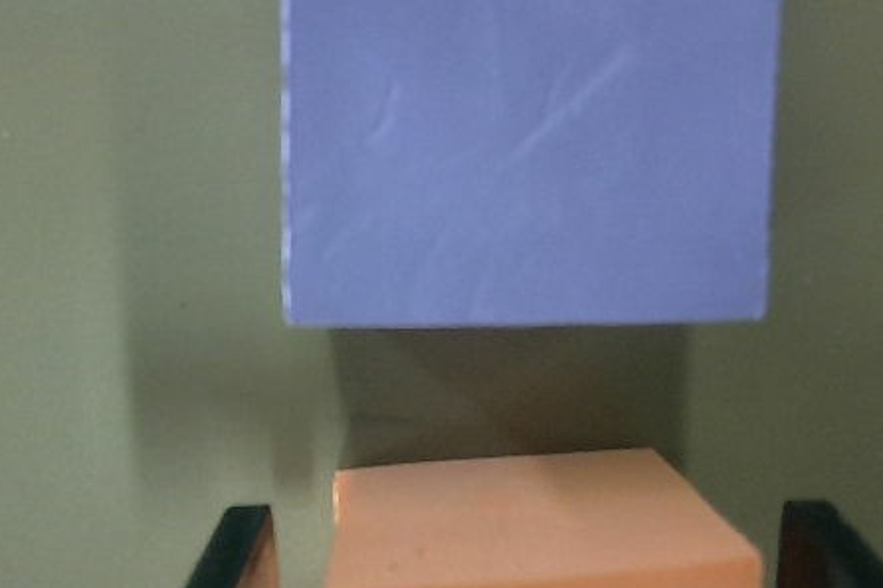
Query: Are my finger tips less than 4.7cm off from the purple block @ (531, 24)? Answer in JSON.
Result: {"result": false}
